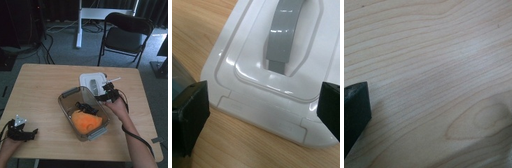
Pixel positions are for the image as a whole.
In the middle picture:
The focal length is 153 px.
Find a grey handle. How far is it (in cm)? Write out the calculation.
Location: (283, 34)
Opposite edges: (269, 31), (293, 37)
Apparent size = √((293 − 269)² + (37 − 31)²) = 25 px
True size ≈ 2.4 cm
Distance from the camera = focal length × true size / apparent size = 153 × 2.4 / 25 = 14.7 cm
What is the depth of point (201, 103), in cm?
8.7
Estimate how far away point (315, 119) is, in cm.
14.8
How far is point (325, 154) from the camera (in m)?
0.143
